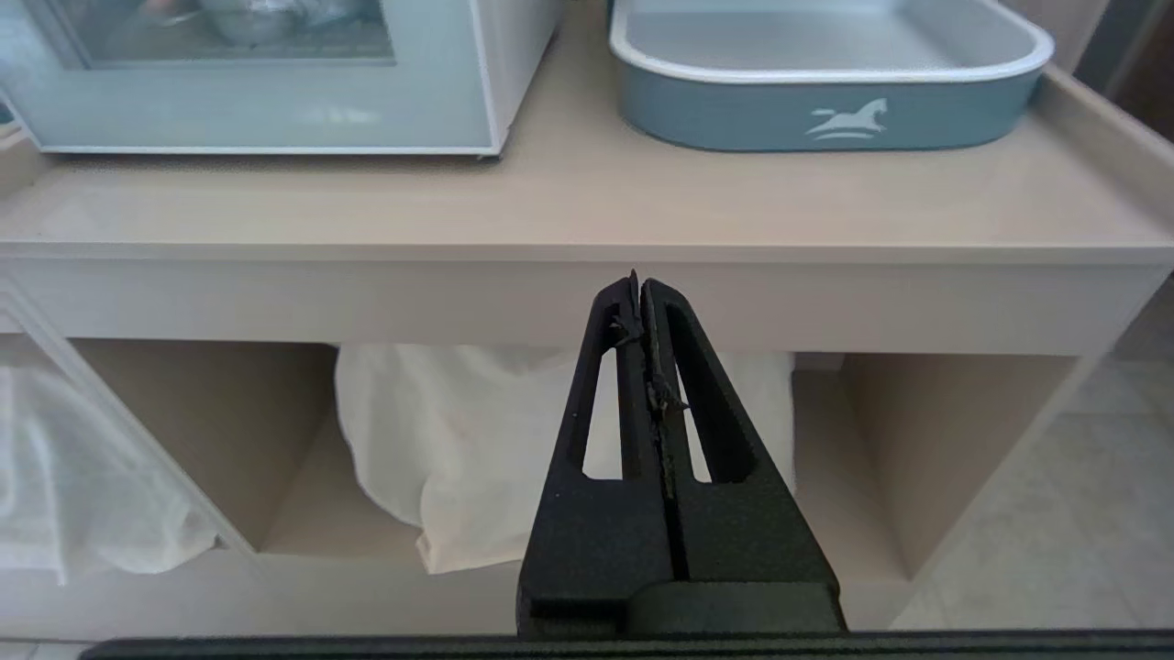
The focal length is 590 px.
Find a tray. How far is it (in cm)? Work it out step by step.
Position in the image: (756, 74)
Opposite edges: (623, 75), (1038, 75)
Size in pixels = 1038 - 623 = 415 px
Actual size: about 30.6 cm
Distance = focal length * actual size / size in pixels = 590 * 30.6 / 415 = 43.5 cm
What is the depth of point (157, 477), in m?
0.768
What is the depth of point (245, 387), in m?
0.726
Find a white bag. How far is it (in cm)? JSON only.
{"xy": [450, 409], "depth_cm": 66.5}
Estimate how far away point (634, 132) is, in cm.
49.4
